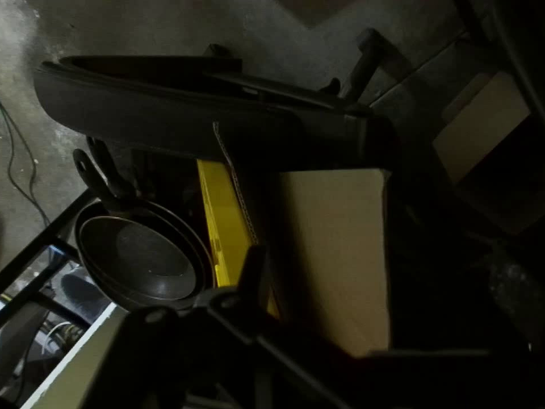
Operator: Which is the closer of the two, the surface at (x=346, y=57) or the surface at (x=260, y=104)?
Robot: the surface at (x=260, y=104)
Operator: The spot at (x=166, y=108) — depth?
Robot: around 47.1 centimetres
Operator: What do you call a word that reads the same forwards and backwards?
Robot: A palindrome
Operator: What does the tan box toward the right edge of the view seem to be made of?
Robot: It seems to be made of cardboard.
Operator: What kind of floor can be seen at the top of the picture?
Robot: It is a bare grey floor that looks like concrete.
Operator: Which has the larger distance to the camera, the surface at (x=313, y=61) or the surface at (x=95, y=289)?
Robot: the surface at (x=95, y=289)
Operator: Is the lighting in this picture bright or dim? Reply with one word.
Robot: Dim
